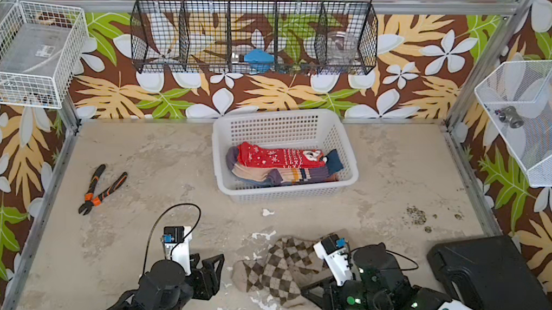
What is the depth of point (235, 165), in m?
1.055
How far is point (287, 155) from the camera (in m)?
1.074
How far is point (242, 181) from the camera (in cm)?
107.3
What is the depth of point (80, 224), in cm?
101.1
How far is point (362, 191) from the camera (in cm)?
106.7
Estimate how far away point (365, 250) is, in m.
0.696
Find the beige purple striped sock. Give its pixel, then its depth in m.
(329, 171), 1.049 m
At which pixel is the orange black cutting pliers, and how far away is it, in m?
(91, 200), 1.034 m
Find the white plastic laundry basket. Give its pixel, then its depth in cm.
(286, 151), 109.9 cm
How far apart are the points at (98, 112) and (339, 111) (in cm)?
76.1
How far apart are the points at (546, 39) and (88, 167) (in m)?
1.175
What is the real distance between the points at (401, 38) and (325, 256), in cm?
63.7
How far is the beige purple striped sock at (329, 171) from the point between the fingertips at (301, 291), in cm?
34.8
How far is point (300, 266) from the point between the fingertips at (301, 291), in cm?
9.8
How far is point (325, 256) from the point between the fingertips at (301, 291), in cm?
10.9
